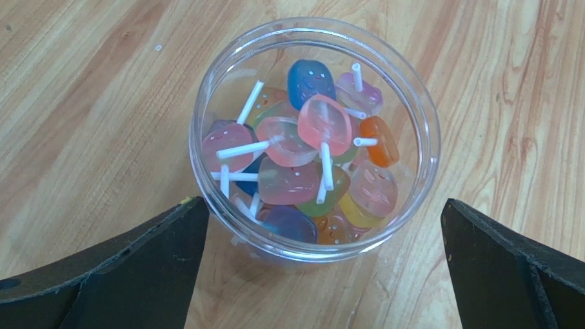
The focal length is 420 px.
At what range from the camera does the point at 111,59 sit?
7.90 inches

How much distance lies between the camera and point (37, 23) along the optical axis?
20.2cm

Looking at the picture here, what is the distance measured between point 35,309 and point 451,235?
114 millimetres

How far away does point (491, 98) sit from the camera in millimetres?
224

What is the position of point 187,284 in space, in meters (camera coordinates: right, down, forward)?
(-0.032, 0.037, 0.132)

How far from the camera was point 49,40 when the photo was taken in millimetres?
200

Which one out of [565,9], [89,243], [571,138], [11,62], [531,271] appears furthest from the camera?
[565,9]

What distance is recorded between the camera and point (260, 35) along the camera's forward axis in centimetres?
16.9

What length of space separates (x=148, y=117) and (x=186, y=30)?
0.166ft

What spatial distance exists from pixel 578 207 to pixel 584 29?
0.413ft

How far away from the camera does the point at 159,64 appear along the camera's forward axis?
203 mm

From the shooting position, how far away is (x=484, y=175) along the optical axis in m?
0.21

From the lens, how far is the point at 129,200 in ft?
0.59

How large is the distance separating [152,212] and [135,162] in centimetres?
2.4

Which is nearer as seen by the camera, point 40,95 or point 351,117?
point 351,117

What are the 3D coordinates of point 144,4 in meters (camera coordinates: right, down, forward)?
(-0.074, -0.080, 0.214)

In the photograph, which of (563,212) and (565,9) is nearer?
(563,212)

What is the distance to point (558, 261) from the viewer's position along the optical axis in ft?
0.28

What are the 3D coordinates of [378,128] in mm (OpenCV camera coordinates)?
(32, -13, 151)

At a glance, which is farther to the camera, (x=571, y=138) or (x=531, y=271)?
(x=571, y=138)

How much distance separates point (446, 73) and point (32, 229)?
0.21 metres

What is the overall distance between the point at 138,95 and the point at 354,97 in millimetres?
102

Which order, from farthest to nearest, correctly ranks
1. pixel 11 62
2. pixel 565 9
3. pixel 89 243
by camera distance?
pixel 565 9 > pixel 11 62 > pixel 89 243
